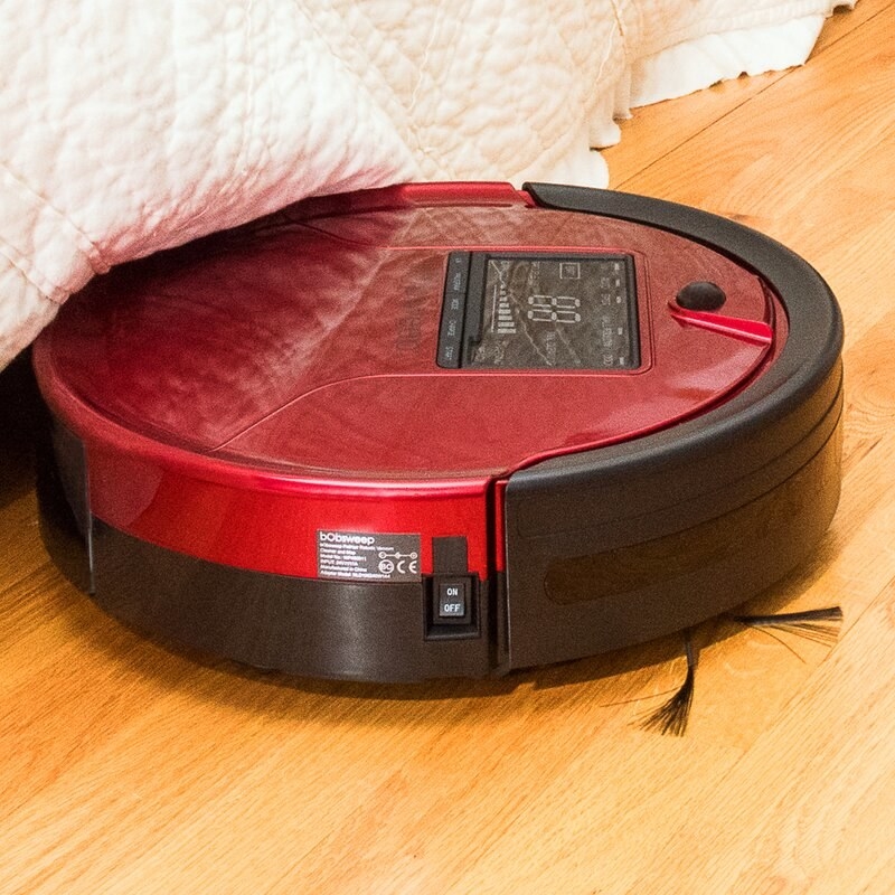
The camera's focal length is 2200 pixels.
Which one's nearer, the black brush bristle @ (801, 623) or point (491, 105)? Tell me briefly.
the black brush bristle @ (801, 623)

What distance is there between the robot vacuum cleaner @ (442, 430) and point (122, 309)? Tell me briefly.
~187 mm

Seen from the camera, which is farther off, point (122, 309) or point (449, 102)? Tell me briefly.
Point (449, 102) lies farther out.

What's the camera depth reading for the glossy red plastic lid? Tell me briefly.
Around 940 mm.

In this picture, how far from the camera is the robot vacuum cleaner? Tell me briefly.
Its depth is about 881 mm.

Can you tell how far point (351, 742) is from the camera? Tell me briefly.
Close to 890 mm.

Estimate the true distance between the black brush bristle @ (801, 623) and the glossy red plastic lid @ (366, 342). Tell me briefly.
The distance is about 221 mm.

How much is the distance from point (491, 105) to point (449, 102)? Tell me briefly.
About 41 mm, straight-line.

